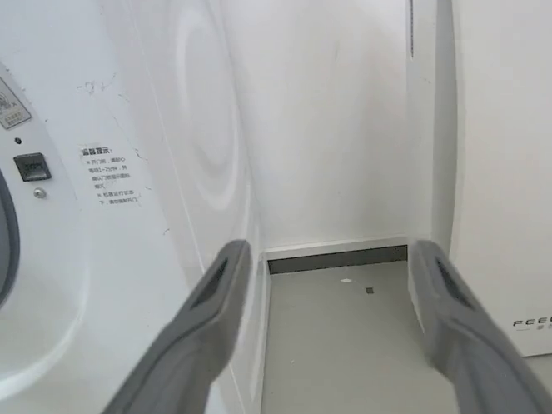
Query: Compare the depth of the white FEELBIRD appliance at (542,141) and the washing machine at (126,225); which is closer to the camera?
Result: the washing machine
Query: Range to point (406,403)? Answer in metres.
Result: The camera is 0.615 metres from point (406,403).
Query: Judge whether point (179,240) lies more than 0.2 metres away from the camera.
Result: yes
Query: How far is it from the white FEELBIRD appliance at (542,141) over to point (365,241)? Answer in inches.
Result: It's about 20.7 inches.
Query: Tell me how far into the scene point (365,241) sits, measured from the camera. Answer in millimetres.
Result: Looks like 936 millimetres.
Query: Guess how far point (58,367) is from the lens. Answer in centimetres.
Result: Approximately 42.1 centimetres.
